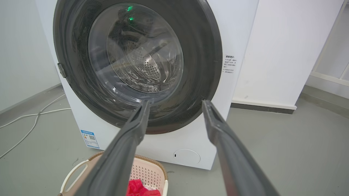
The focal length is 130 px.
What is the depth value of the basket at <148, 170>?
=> Depth: 51.5 cm.
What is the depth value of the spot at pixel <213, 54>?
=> Depth: 32.6 cm.
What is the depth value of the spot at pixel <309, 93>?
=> Depth: 123.2 cm.
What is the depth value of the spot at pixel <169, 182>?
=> Depth: 56.9 cm.
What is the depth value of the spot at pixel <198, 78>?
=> Depth: 36.6 cm.
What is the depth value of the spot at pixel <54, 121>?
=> Depth: 90.4 cm.
